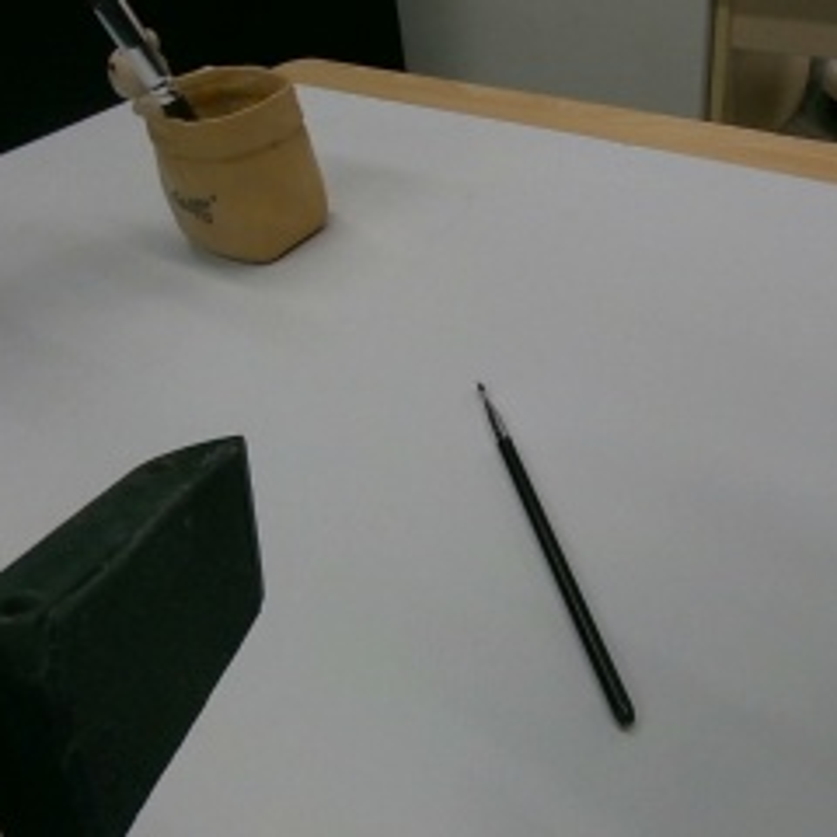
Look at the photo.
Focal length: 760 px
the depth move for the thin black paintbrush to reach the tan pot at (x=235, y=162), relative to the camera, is farther
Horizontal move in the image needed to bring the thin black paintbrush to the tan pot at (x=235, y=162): left.
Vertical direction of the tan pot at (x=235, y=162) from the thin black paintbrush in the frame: up
